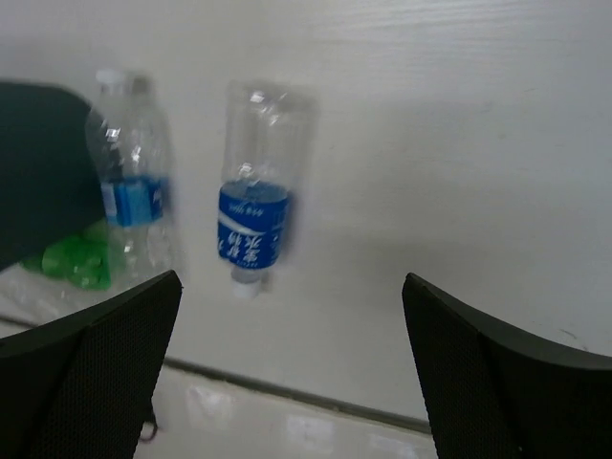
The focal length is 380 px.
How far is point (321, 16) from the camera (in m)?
0.308
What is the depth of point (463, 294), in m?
0.357
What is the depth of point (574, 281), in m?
0.322
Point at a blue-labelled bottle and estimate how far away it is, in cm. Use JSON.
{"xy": [264, 121], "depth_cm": 35.5}
